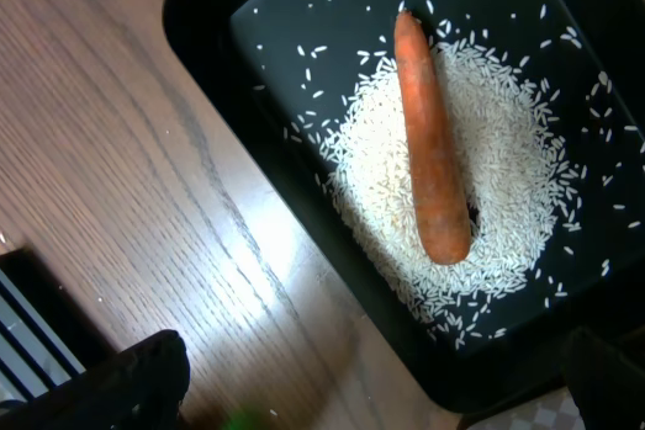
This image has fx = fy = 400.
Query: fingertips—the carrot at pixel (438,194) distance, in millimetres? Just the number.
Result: 127
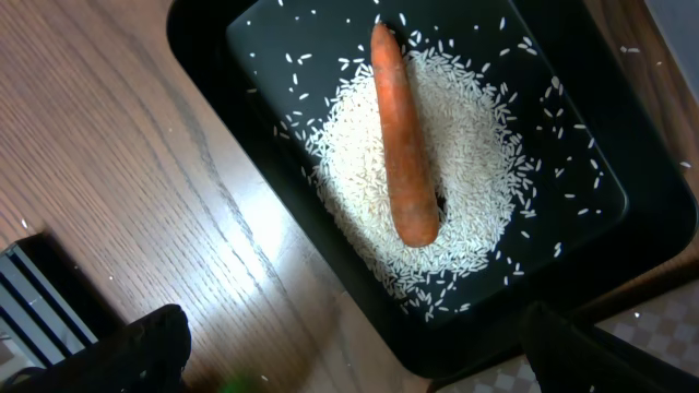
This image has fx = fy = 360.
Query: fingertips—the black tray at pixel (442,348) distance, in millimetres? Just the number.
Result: 172
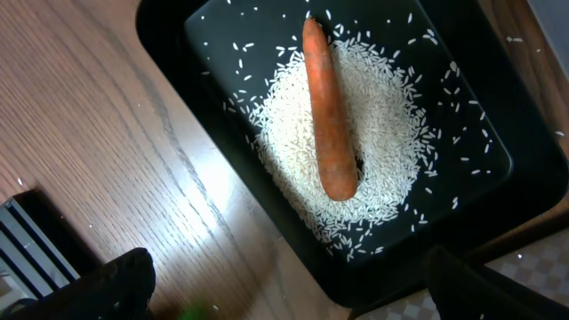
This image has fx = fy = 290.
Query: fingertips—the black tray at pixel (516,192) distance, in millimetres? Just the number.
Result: 216
